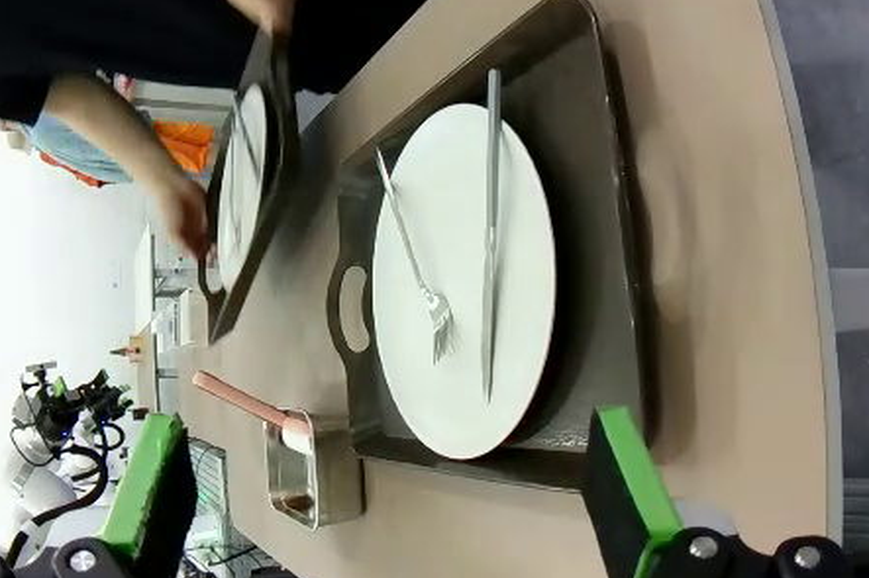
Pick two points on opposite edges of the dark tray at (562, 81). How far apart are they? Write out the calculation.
Actual span ≈ 29.0 cm
Edge pixels: (461, 65), (502, 481)
Span in pixels = √((502 - 461)² + (481 - 65)²) = 418 px
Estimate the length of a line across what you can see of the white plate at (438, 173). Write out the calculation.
Actual span ≈ 25.4 cm
Edge pixels: (463, 104), (463, 457)
Span in pixels = 457 - 104 = 353 px
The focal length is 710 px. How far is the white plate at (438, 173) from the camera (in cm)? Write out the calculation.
Distance from the camera = focal length × actual span / span in pixels = 710 × 25.4 / 353 = 51.1 cm
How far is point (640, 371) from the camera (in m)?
0.34
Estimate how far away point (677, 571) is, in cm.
8.7
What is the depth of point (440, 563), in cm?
55.9
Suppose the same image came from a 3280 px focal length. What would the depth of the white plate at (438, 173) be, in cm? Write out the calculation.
Distance from the camera = focal length × actual span / span in pixels = 3280 × 25.4 / 353 = 236.0 cm
